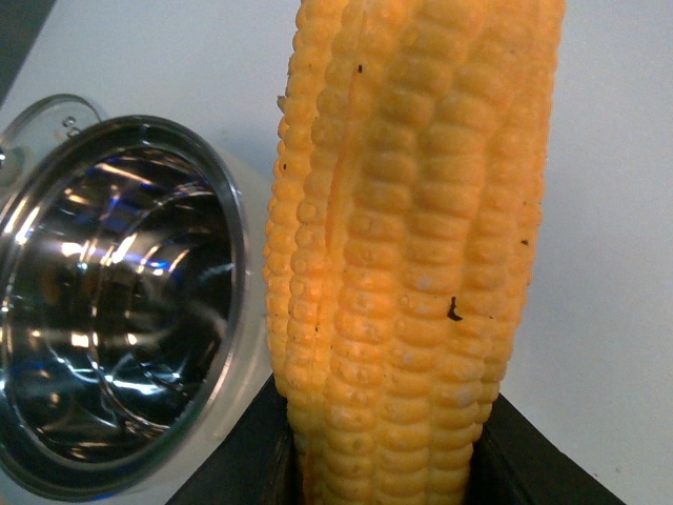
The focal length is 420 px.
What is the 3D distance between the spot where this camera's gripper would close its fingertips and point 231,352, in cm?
13.0

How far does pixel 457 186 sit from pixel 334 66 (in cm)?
2.7

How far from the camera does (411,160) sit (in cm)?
6.2

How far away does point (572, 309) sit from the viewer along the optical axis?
0.961 feet

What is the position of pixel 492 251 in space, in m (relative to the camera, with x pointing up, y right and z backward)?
(0.001, 0.024, -0.063)

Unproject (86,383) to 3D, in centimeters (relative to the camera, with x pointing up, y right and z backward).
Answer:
(-9.6, -19.0, -31.6)

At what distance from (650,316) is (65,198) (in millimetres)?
420

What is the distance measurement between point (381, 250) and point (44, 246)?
33.4cm

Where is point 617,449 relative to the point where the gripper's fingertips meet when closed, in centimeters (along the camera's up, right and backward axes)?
(-10.0, 17.2, -16.5)

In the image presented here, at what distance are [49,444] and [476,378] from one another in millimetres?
286

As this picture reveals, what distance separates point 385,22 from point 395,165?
21mm

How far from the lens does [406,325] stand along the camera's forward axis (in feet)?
0.21

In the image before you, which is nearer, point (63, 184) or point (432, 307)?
point (432, 307)

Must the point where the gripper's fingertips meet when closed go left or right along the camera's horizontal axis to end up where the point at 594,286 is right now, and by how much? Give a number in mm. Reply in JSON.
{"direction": "right", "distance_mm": 174}

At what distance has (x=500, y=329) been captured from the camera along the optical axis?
65 millimetres

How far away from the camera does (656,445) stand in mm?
259

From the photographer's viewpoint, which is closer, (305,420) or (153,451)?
(305,420)

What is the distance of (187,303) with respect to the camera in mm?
361

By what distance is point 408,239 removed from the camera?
0.205 ft

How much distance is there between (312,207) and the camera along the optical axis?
6.7 cm

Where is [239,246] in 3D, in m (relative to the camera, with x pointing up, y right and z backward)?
(0.006, -0.052, -0.224)

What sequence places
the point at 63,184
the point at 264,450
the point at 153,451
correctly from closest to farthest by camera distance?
the point at 264,450 < the point at 153,451 < the point at 63,184

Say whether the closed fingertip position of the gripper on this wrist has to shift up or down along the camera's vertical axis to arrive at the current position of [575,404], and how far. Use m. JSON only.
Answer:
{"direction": "down", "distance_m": 0.076}

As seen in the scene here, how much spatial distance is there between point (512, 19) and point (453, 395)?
0.06 m

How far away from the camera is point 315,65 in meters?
0.07

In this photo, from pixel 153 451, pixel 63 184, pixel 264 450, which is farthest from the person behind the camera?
pixel 63 184
